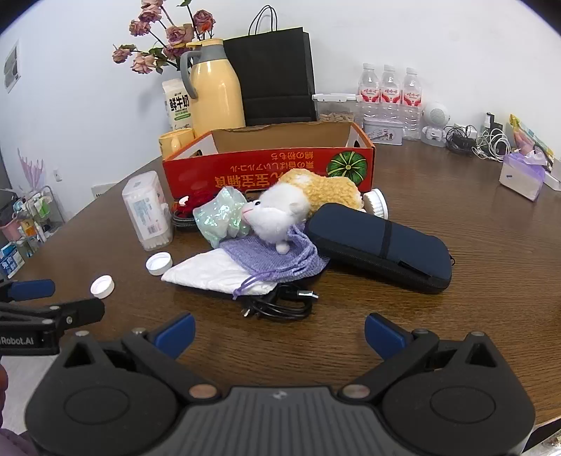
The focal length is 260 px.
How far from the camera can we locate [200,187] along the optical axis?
0.395 m

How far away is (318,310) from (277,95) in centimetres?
63.2

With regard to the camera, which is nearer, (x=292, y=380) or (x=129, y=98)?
(x=292, y=380)

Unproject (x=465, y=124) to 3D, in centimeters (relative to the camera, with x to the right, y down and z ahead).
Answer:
(58.0, -40.4, 59.2)

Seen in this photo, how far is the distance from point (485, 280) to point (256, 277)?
0.754 feet

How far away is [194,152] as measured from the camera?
18.53 inches

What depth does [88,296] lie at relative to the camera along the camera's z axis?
0.242 meters

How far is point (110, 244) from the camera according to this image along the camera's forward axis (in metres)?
0.326

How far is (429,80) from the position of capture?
0.554 metres

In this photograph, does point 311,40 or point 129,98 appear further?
point 129,98

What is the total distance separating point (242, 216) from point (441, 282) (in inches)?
7.79

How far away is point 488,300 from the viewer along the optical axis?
7.39 inches

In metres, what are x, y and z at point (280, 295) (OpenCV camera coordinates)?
(-0.001, 0.035, 0.212)

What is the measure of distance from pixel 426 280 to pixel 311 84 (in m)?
0.650

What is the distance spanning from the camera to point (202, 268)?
230 mm

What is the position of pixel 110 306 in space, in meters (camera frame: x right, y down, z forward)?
(-0.178, 0.056, 0.227)

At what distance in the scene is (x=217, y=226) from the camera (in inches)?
10.08

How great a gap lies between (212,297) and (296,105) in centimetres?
60.1

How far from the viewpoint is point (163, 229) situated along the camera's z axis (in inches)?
11.50

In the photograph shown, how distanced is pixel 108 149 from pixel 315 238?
1.251 meters

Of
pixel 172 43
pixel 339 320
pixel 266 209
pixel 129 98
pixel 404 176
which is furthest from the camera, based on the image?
pixel 129 98

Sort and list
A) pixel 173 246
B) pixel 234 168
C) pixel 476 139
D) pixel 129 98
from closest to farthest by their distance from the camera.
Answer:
pixel 173 246
pixel 234 168
pixel 476 139
pixel 129 98

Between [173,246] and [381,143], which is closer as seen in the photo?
[173,246]
